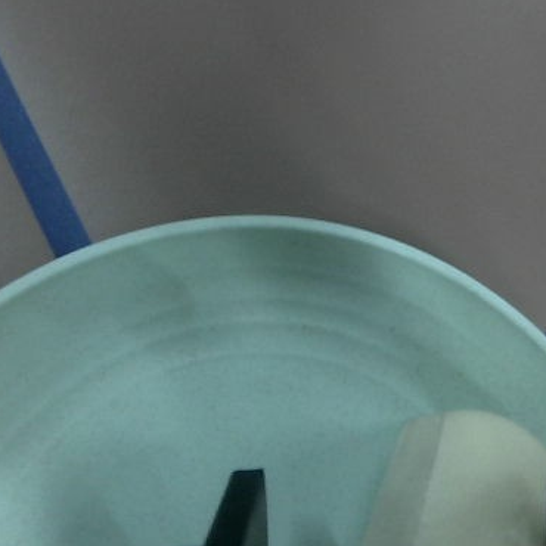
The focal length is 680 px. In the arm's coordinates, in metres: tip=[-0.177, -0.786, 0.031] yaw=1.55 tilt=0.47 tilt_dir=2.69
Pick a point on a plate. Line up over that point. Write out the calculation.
Plate: at (61, 439)
Going straight down, the gripper lands at: (405, 501)
Error right in the picture ≈ -0.081 m
Error up in the picture ≈ 0.015 m
Picture right, in the arm's axes = (cos(yaw), sin(yaw)) = (cos(1.55), sin(1.55)) = (0.021, 1.000)
Picture up, in the arm's axes = (-sin(yaw), cos(yaw)) = (-1.000, 0.021)
Move = error right × picture right + error up × picture up = -0.081 × (0.021, 1.000) + 0.015 × (-1.000, 0.021) = (-0.017, -0.081) m
Target = tip + move = (-0.177, -0.786) + (-0.017, -0.081) = (-0.194, -0.867) m
Length of the move = √((-0.017)² + (-0.081)²) = 0.083 m
Lined up already (within 0.02 m)? 0.083 ≥ 0.02, so no
